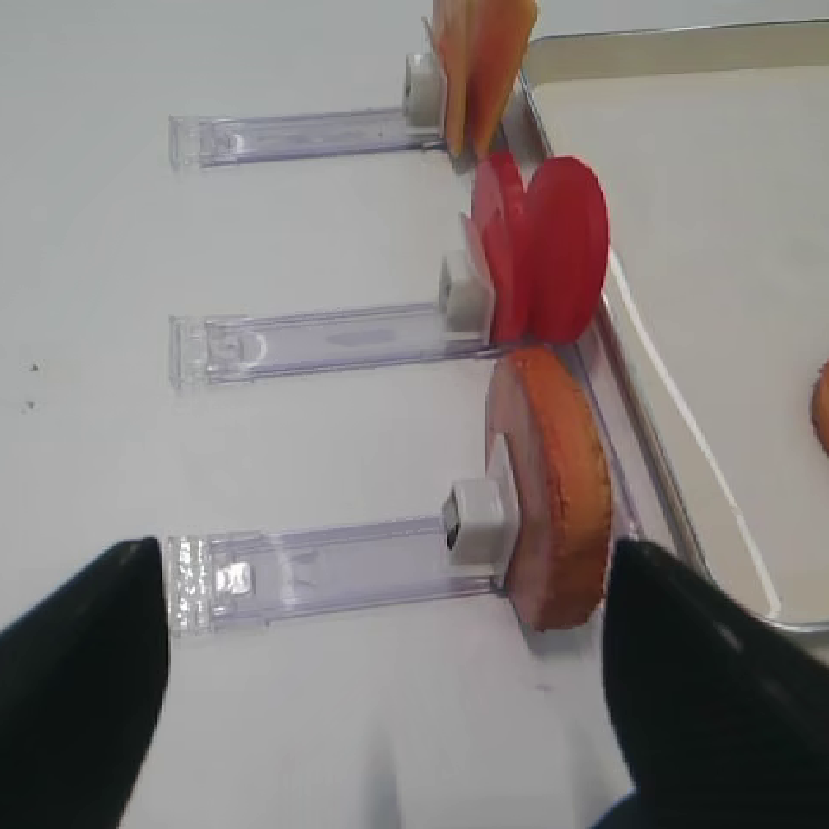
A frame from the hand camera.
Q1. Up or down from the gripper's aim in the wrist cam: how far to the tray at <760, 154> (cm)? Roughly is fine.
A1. Up 1 cm.

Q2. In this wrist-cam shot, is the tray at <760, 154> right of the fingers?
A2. Yes.

